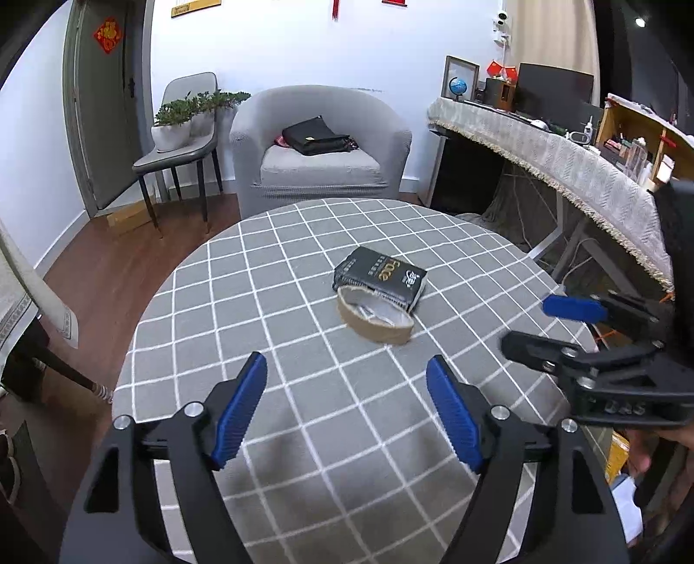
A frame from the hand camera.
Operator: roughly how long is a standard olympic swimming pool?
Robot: 50 metres
Operator: If you measured from the camera, would the spot at pixel x=251, y=249 or the black tissue pack at x=382, y=280 be closer?
Robot: The black tissue pack at x=382, y=280
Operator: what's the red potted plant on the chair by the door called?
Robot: the plants on that chair aren't red, they have green leaves and sit in pale pots.
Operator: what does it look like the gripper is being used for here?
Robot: it looks like it's getting ready to pick up or move one of the small things on the table.
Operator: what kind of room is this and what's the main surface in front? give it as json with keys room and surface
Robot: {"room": "indoor living or work room", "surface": "round table with a grey and white grid covering"}
